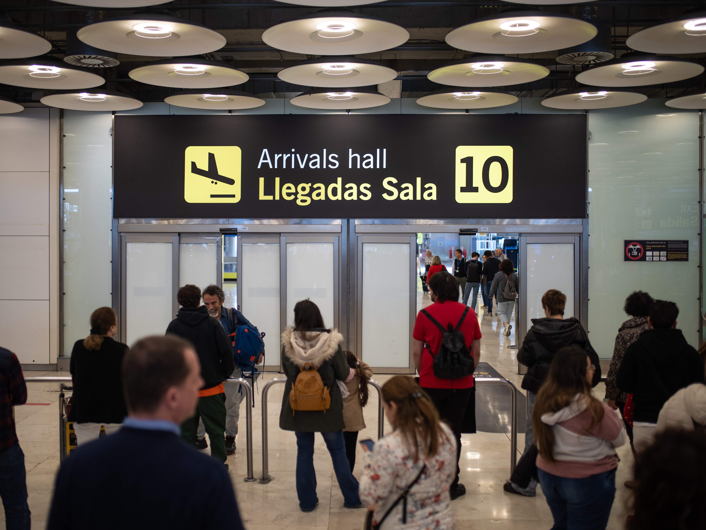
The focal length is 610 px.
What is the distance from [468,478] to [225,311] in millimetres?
2760

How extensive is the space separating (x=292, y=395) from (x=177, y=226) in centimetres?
608

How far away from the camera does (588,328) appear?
9558 millimetres

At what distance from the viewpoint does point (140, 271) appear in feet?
32.2

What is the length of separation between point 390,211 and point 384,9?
2.96 metres

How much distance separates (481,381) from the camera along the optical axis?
199 inches

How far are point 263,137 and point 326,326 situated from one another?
3201mm

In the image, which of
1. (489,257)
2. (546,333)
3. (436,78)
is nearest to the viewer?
(546,333)

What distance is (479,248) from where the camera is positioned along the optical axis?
27.8 metres

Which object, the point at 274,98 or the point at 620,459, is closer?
the point at 620,459

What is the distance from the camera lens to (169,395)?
1.60 m

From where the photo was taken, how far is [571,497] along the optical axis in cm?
314

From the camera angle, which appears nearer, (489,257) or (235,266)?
(235,266)

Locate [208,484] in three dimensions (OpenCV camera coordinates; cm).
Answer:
(-37, 57, 155)

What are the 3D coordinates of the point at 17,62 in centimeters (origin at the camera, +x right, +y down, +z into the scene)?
(-376, -226, 671)

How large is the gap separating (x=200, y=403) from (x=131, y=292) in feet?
17.8

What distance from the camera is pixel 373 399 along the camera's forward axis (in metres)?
8.04

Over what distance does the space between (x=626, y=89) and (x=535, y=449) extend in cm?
624

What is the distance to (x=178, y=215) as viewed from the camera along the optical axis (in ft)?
31.5

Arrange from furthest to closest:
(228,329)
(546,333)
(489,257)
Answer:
(489,257) > (228,329) > (546,333)

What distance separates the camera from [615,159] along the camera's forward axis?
31.1 feet

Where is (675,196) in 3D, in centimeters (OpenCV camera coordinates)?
(498, -105, 945)

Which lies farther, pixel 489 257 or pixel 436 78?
pixel 489 257
